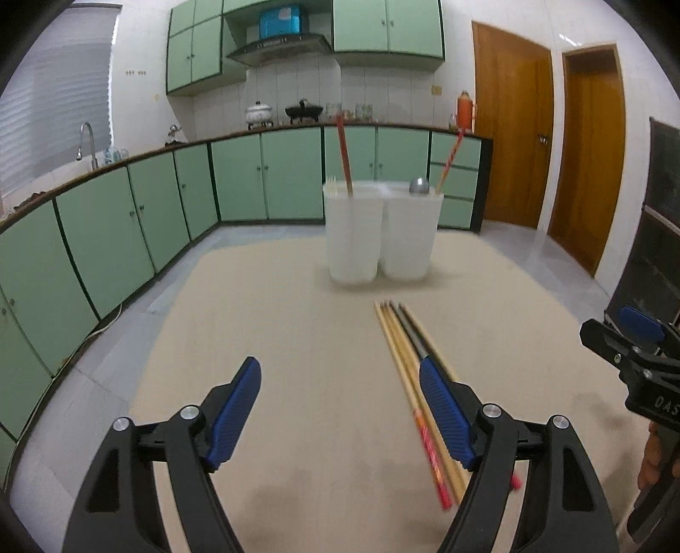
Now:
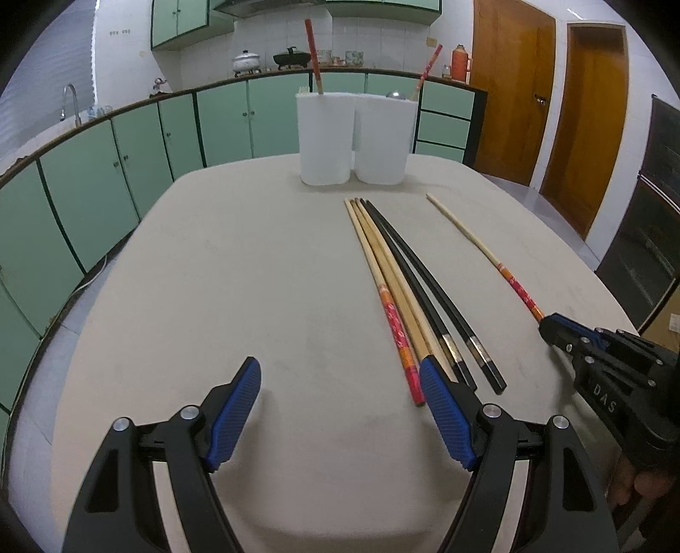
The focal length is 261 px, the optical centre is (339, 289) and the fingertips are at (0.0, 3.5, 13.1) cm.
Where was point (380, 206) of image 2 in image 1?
[409, 309]
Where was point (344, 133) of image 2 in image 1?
[372, 233]
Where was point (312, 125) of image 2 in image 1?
[343, 226]
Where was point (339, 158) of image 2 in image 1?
[367, 258]
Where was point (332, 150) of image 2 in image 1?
[360, 249]
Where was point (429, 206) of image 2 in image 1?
[454, 306]
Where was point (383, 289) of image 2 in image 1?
[417, 414]
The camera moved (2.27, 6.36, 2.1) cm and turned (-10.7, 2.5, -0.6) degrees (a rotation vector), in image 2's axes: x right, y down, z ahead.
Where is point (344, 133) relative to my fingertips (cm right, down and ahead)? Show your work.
In image 1: (372, 233)
Lens distortion: too large to triangulate
Depth by eye ≈ 27.6 cm
Right of the camera ≈ 0.5 cm
Down from the camera ≈ -18.9 cm
Offset = (right, down, depth) - fingertips = (0.5, -18.9, 27.6) - (0.0, 3.5, 13.1) = (0.5, -22.4, 14.5) cm
Between the fingers? no
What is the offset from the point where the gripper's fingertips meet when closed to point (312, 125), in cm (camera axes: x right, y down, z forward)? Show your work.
In image 1: (343, 226)
Lens distortion: too large to triangulate
Depth by eye ≈ 26.3 cm
Right of the camera ≈ -3.2 cm
Down from the camera ≈ -19.4 cm
Offset = (right, down, depth) - fingertips = (-3.2, -19.4, 26.3) - (0.0, 3.5, 13.1) = (-3.2, -22.9, 13.2) cm
Between the fingers? no
